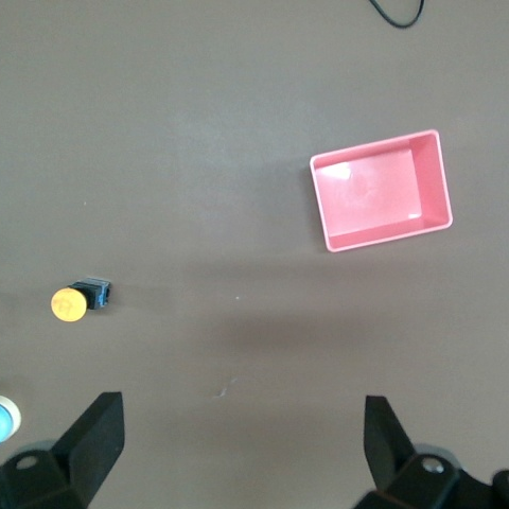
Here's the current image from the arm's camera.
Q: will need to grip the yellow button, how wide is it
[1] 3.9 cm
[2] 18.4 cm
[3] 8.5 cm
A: [1]
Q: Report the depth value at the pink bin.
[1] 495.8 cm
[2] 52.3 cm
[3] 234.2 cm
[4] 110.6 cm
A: [2]
